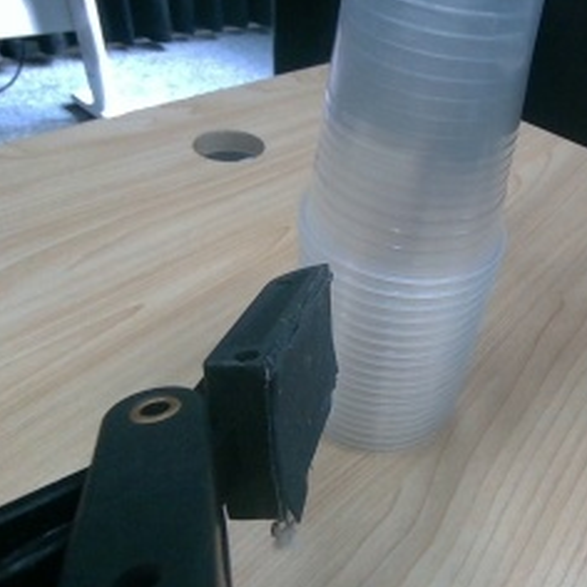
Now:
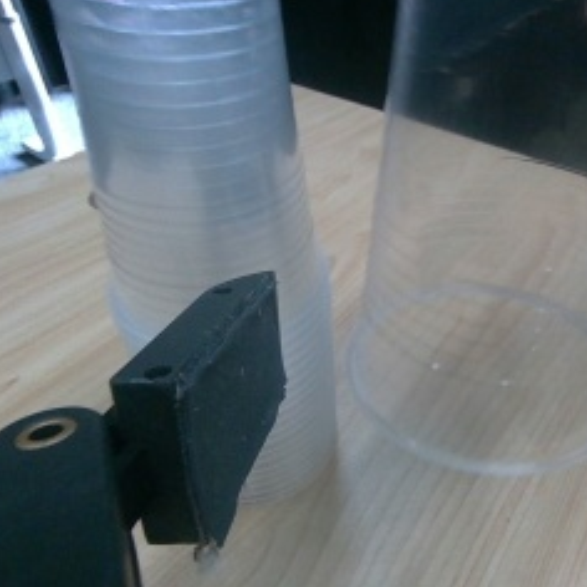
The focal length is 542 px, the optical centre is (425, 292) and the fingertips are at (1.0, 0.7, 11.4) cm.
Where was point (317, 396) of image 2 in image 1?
[460, 358]
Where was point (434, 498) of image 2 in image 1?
[551, 469]
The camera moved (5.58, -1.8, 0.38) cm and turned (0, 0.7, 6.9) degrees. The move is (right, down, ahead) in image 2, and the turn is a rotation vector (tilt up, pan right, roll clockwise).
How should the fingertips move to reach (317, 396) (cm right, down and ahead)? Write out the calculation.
Match in image 1: (460, 358)
Lens distortion: small
Corrected for the turn = (460, 358) rotated by (0, -0.7, -6.9) degrees = (461, 354)
Disparity in x = 461 − 317 = 144 px
Pixels from centre = 461 − 425 = 36 px
Depth = (focal length × move right − pixels from centre × move ahead) ÷ disparity = (542 × 5.58 − 36 × 0.38) ÷ 144 = (3024.36 − 13.68) ÷ 144 = 3010.68 ÷ 144 = 20.9 cm
Right of the camera = (x − centre x) × depth ÷ focal length = (317 − 425) × 20.9 ÷ 542 = -4.2 cm
Down from the camera = (y − centre y) × depth ÷ focal length = (396 − 292) × 20.9 ÷ 542 = 4.0 cm
Offset = (right, down, depth) − fingertips = (-4.2, 4.0, 20.9) − (1.0, 0.7, 11.4) = (-5.2, 3.3, 9.5) cm
If I closed now, would that point be between the fingertips? no
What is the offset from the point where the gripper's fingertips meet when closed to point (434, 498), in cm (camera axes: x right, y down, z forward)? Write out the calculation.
Match in image 1: (551, 469)
Lens distortion: small
Corrected for the turn = (551, 469) rotated by (0, -0.7, -6.9) degrees = (564, 452)
Disparity in x = 564 − 434 = 130 px
Pixels from centre = 564 − 425 = 139 px
Depth = (focal length × move right − pixels from centre × move ahead) ÷ disparity = (542 × 5.58 − 139 × 0.38) ÷ 130 = (3024.36 − 52.82) ÷ 130 = 2971.54 ÷ 130 = 22.9 cm
Right of the camera = (x − centre x) × depth ÷ focal length = (434 − 425) × 22.9 ÷ 542 = 0.4 cm
Down from the camera = (y − centre y) × depth ÷ focal length = (498 − 292) × 22.9 ÷ 542 = 8.7 cm
Offset = (right, down, depth) − fingertips = (0.4, 8.7, 22.9) − (1.0, 0.7, 11.4) = (-0.6, 8.0, 11.5) cm
If I closed now, would that point be between the fingertips? no
